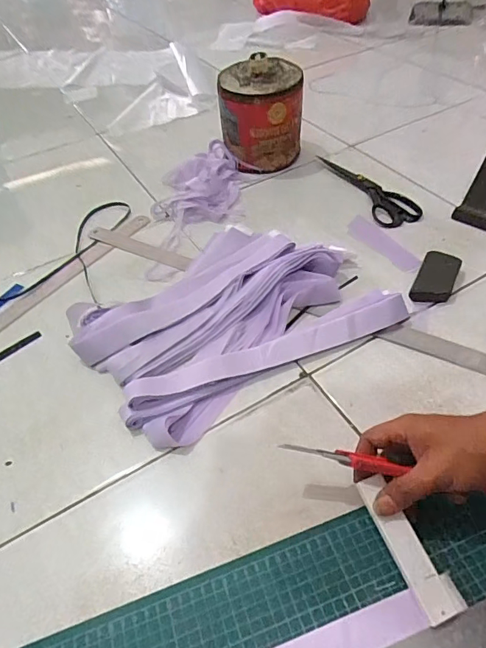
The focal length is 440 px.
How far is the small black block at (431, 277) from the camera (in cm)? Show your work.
Edges: (444, 253), (426, 303)
Physical size ≈ 7.4 cm
Size in pixels = √((444 - 426)² + (303 - 253)²) = 53 px
Depth = focal length · physical size / size in pixels = 440 · 7.4 / 53 = 61.4 cm
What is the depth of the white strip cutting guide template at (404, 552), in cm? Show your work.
Edges: (371, 478), (450, 619)
Physical size ≈ 13.7 cm
Size in pixels = √((450 - 371)² + (619 - 478)²) = 162 px
Depth = focal length · physical size / size in pixels = 440 · 13.7 / 162 = 37.2 cm
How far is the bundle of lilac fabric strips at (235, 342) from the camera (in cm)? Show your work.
Edges: (149, 444), (402, 295)
Physical size ≈ 38.9 cm
Size in pixels = √((402 - 149)² + (444 - 295)²) = 294 px
Depth = focal length · physical size / size in pixels = 440 · 38.9 / 294 = 58.2 cm
